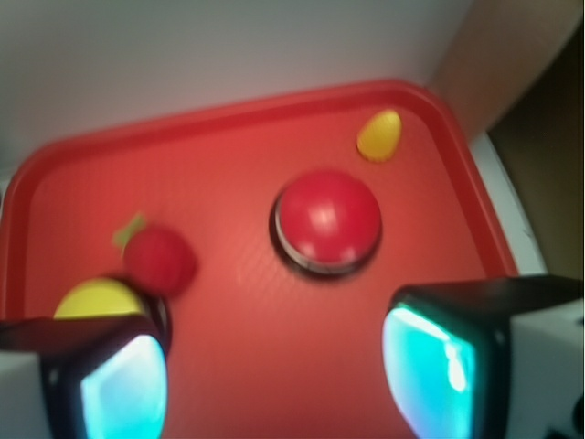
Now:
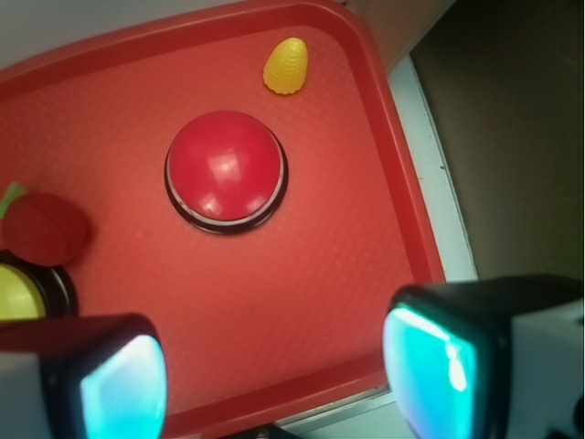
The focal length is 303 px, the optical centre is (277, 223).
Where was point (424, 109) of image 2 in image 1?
[504, 178]
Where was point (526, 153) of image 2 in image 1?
out of view
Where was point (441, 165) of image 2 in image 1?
[525, 230]
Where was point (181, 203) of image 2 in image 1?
[284, 245]
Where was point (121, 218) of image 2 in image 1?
[223, 257]
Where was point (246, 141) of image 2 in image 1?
[350, 194]
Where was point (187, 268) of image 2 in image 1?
[280, 310]
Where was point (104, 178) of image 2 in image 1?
[213, 221]
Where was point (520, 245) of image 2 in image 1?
out of view
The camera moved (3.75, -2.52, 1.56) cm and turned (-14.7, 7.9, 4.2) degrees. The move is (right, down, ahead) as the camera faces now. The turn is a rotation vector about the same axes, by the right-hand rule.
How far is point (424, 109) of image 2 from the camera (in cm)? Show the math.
In image 1: (504, 178)
Lens distortion: too large to triangulate
Estimated depth ~ 24.5 cm
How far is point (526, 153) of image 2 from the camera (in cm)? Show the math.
In image 1: out of view, so can't triangulate
Estimated depth ~ 17.5 cm
